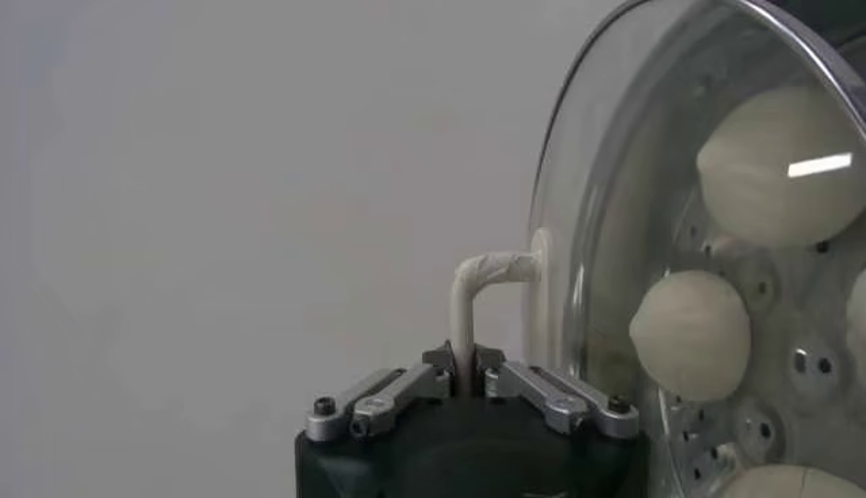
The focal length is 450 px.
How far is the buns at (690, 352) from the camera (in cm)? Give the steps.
Actual size ≈ 7.5 cm
Edges: (690, 271), (690, 401)
Apparent size = 401 - 271 = 130 px
Depth = focal length × actual size / apparent size = 450 × 7.5 / 130 = 26.0 cm
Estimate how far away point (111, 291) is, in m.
0.492
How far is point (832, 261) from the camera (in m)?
0.218
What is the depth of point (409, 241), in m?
0.526
